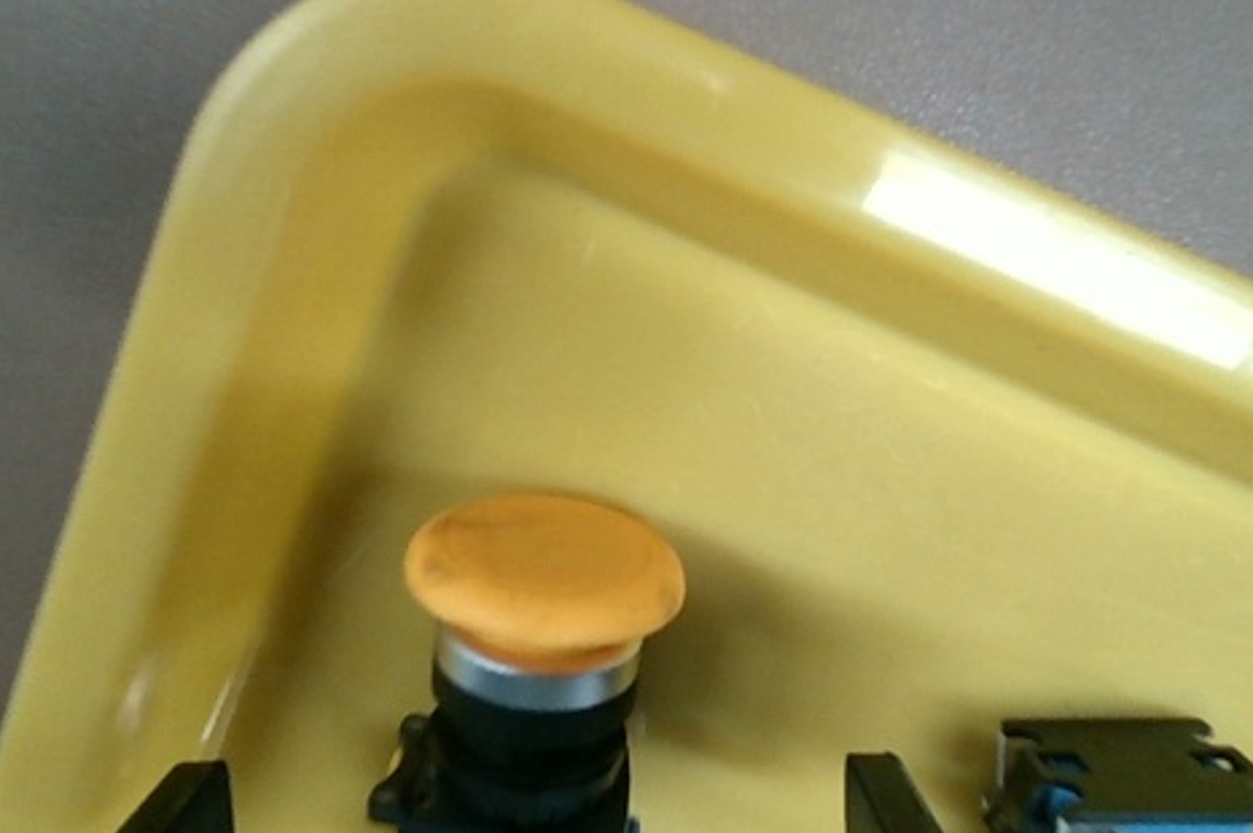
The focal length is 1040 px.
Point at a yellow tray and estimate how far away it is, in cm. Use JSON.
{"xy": [982, 460], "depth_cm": 16.1}
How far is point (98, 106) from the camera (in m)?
0.156
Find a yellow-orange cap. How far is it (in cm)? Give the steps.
Position in the image: (544, 581)
Edges: (408, 563), (682, 602)
Size in the image = √((682 − 408)² + (602 − 563)²) = 277 px
Real size ≈ 3.8 cm
Distance from the camera = focal length × real size / size in the image = 1040 × 3.8 / 277 = 14.3 cm
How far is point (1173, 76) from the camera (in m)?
0.147
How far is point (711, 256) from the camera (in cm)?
15.6
